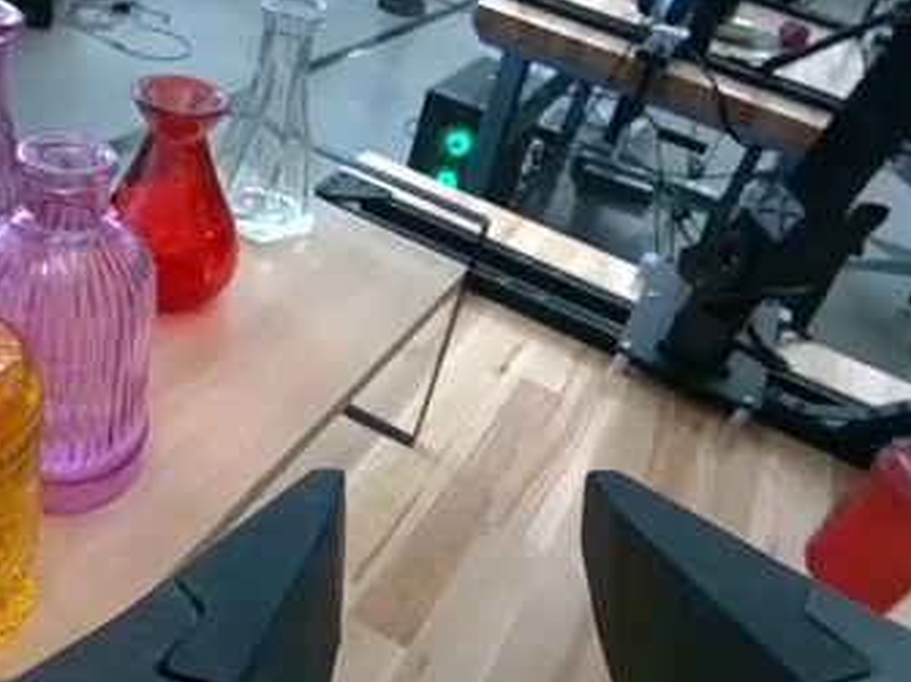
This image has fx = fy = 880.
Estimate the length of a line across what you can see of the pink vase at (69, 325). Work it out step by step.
Real span ≈ 13.1 cm
Opposite edges: (60, 138), (78, 510)
Span in the image = sqrt((78 - 60)^2 + (510 - 138)^2) = 372 px
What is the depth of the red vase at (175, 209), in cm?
40.6
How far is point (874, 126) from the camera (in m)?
0.59
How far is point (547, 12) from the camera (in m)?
1.77
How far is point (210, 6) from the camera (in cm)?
395.5
